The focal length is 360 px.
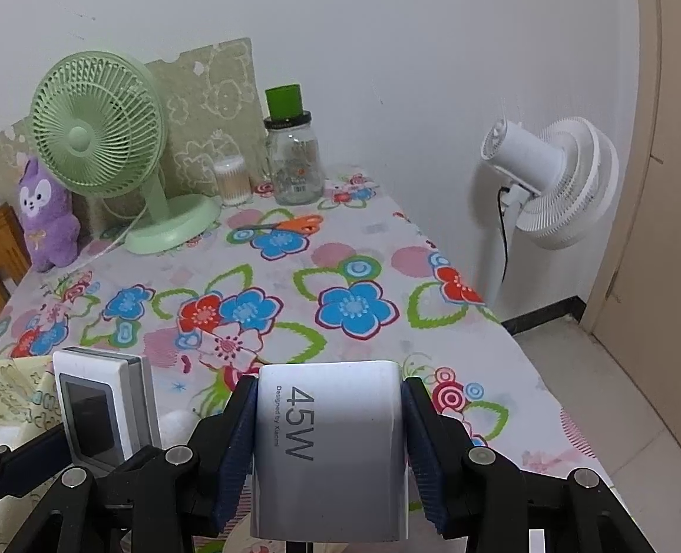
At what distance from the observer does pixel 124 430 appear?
0.347ft

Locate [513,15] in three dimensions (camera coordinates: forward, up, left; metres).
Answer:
(0.572, 0.575, -0.379)

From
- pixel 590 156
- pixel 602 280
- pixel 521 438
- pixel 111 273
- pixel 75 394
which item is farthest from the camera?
pixel 602 280

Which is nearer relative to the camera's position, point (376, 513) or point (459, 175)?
point (376, 513)

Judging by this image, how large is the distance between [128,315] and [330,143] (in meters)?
0.47

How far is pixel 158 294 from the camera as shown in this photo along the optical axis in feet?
1.36

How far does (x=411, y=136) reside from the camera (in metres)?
0.70

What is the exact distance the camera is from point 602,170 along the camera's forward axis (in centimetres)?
50.2

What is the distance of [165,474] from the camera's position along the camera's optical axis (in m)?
0.07

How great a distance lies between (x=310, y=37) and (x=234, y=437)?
0.65 m

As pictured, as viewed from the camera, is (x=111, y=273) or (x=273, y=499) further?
(x=111, y=273)

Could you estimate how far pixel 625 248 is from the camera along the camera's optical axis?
0.92 meters

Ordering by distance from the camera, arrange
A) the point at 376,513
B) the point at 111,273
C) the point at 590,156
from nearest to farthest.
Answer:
the point at 376,513
the point at 111,273
the point at 590,156

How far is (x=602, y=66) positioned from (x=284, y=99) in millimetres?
878

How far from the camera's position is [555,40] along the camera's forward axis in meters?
0.62

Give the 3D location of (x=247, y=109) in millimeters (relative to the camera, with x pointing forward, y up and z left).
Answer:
(588, 302, 164)

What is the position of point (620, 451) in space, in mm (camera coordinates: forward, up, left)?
(778, -529, -883)

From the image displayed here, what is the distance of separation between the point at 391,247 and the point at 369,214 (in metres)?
0.09

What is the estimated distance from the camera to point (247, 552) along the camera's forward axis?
16.3cm

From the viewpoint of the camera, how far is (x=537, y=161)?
1.914 ft

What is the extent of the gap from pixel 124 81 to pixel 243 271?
28.5 cm

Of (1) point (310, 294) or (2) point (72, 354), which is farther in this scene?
(1) point (310, 294)

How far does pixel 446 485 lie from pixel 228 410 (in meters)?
0.06
